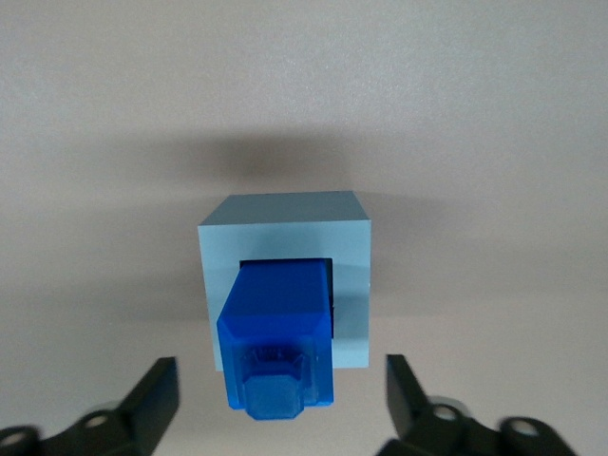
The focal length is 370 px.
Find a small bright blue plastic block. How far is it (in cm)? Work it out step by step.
Pixel: (276, 332)
Edge pixels: (220, 341), (332, 338)
Apparent span = sqrt((332 - 220)^2 + (341 - 338)^2) = 112 px
True span ≈ 4.4 cm
Distance = focal length * true span / apparent span = 370 * 4.4 / 112 = 14.5 cm
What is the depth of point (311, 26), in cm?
23.7
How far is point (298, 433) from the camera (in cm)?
32.5
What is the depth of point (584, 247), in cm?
27.8
